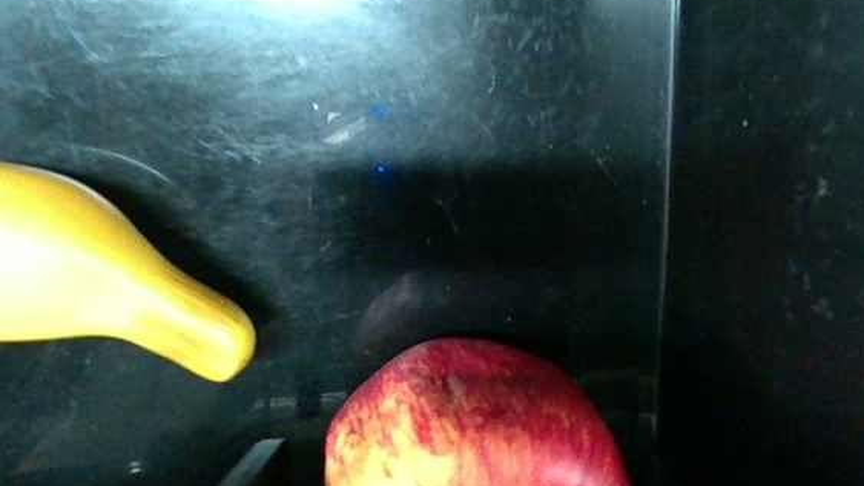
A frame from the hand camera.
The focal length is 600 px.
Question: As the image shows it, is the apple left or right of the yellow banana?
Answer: right

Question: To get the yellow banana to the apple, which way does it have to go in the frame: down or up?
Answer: down

